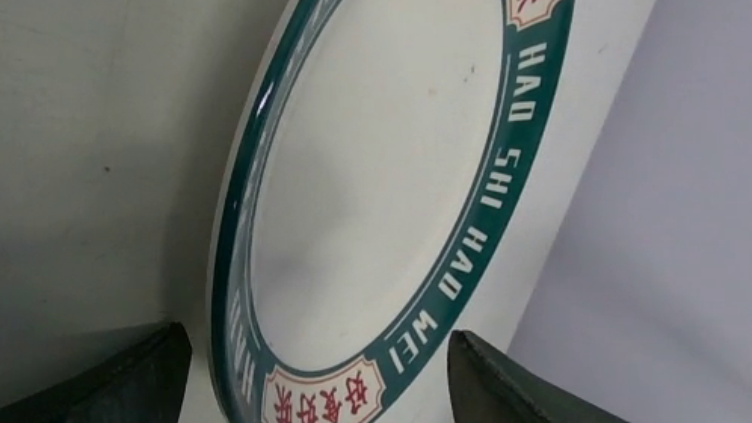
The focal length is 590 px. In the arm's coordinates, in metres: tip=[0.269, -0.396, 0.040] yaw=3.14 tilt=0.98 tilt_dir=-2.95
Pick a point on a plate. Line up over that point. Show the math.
Plate: at (390, 136)
Spot straight below the gripper: (255, 307)
Offset right in the image ≈ 0.070 m
Offset up in the image ≈ 0.018 m
Image right, in the arm's axes = (cos(yaw), sin(yaw)) = (cos(3.14), sin(3.14)) = (-1.000, 0.002)
Image up, in the arm's axes = (-sin(yaw), cos(yaw)) = (-0.002, -1.000)
Move = offset right · image right + offset up · image up = 0.070 · (-1.000, 0.002) + 0.018 · (-0.002, -1.000) = (-0.070, -0.018) m
Target = tip + move = (0.269, -0.396) + (-0.070, -0.018) = (0.199, -0.414) m
Length of the move = √((-0.070)² + (-0.018)²) = 0.072 m
Lined up already (within 0.02 m)? 0.072 ≥ 0.02, so no
